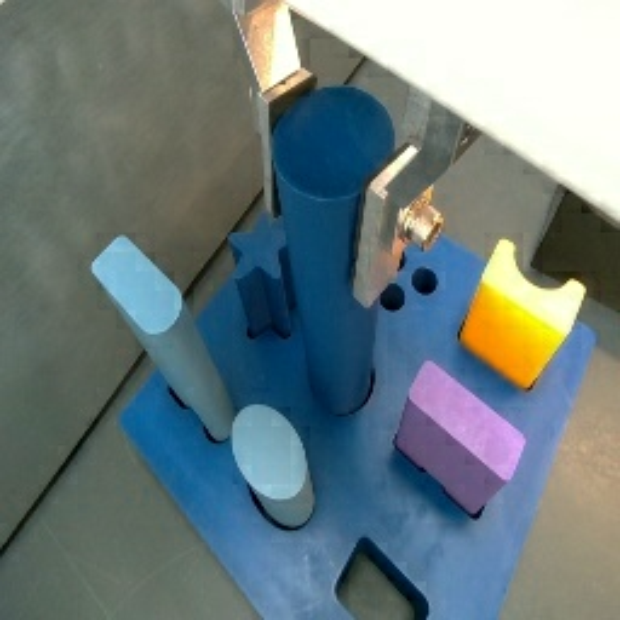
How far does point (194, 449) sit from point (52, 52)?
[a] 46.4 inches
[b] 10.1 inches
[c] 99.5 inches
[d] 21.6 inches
[b] 10.1 inches
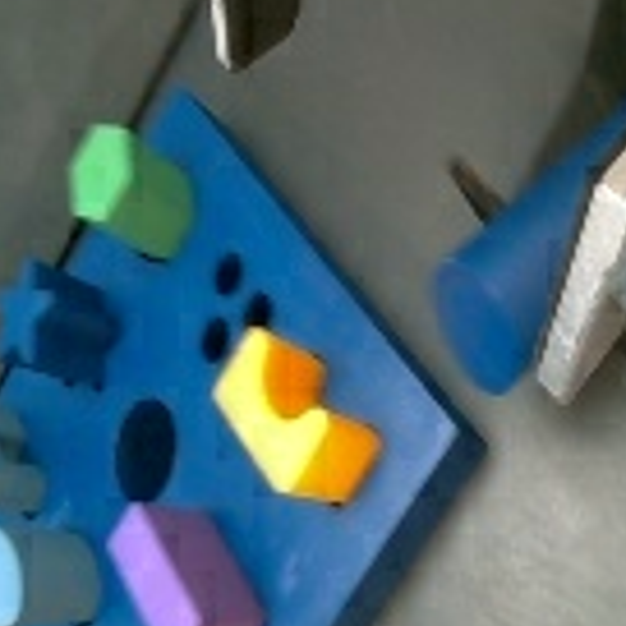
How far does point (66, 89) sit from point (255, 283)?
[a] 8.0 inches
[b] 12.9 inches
[a] 8.0 inches
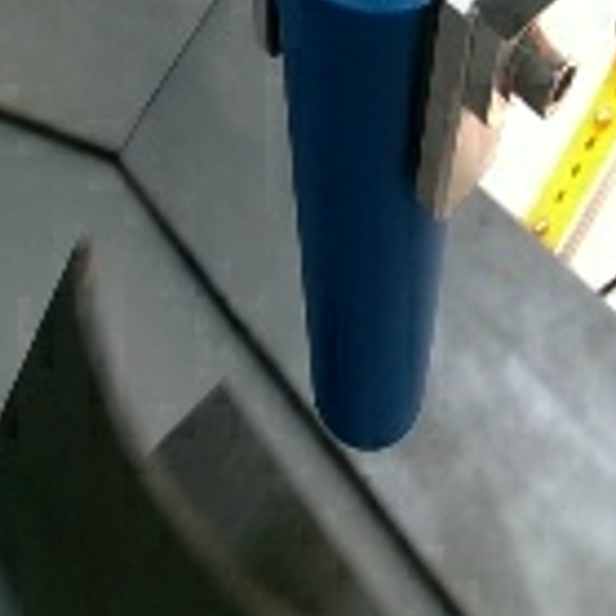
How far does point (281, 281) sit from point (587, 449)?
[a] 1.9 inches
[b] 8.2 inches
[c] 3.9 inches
[b] 8.2 inches
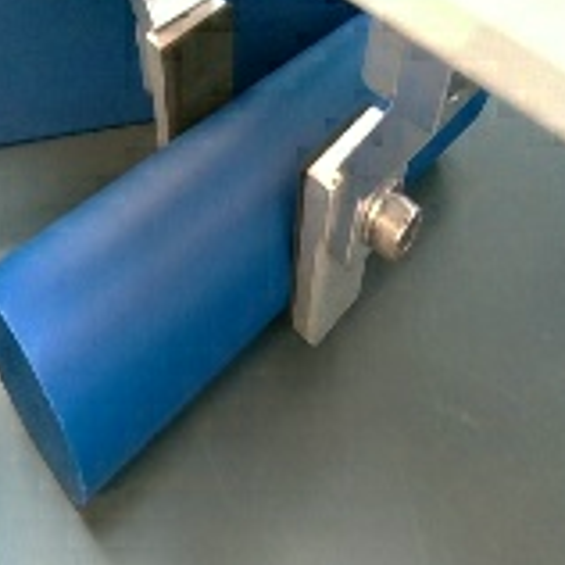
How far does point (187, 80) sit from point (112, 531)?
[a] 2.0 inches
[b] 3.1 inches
[b] 3.1 inches
